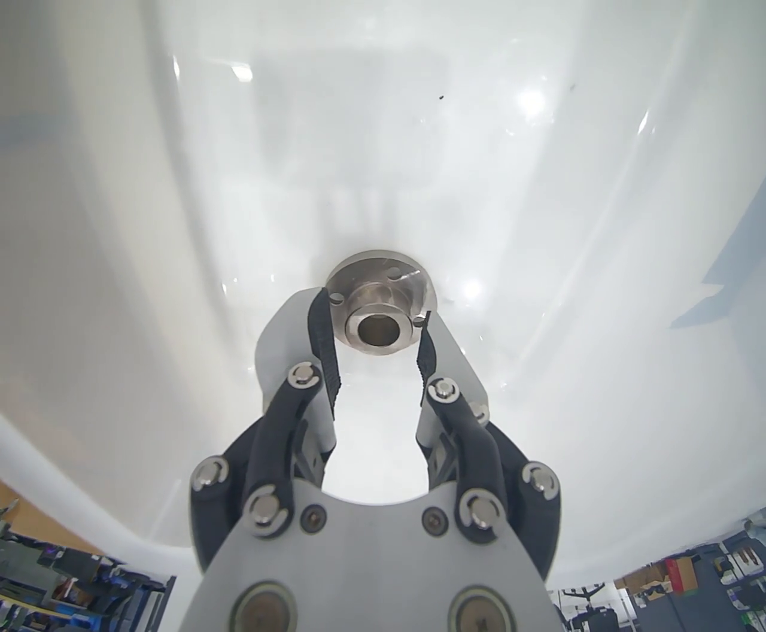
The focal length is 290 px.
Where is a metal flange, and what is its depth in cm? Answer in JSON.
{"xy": [383, 294], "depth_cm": 12.9}
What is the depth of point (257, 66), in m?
0.090
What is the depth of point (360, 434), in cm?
21.5
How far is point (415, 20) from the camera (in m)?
0.083
